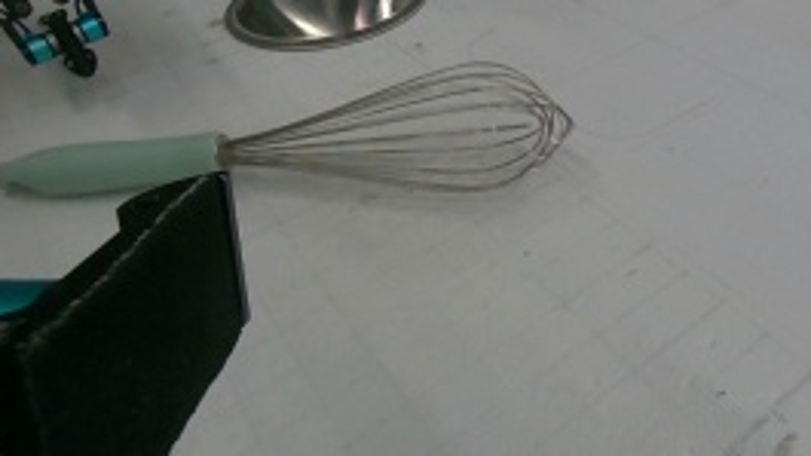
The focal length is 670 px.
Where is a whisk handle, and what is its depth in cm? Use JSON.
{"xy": [78, 169], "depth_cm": 32.3}
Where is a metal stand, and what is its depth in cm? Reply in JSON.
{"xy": [332, 1], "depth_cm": 47.0}
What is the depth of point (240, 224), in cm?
30.7
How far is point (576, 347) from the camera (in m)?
0.243
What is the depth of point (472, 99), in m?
0.373
